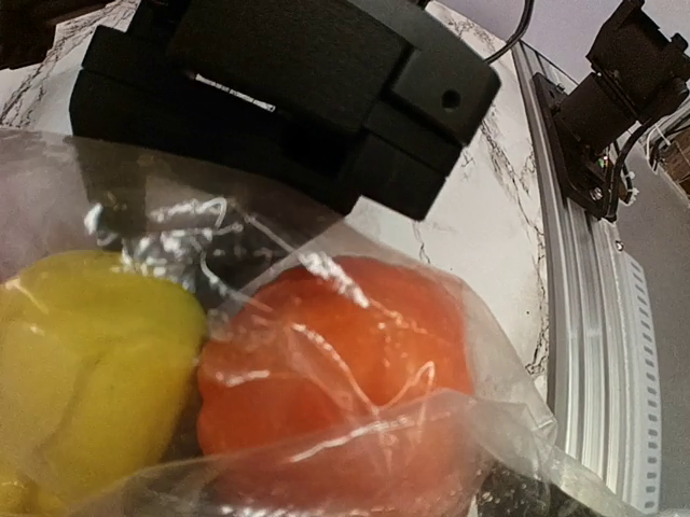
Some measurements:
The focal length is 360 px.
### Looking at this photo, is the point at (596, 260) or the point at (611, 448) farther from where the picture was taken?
I think the point at (596, 260).

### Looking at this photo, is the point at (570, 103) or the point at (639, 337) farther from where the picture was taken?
I think the point at (570, 103).

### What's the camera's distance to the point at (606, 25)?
That's 20.3 centimetres.

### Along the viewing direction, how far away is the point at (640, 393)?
The point at (640, 393) sits about 18.5 centimetres away.

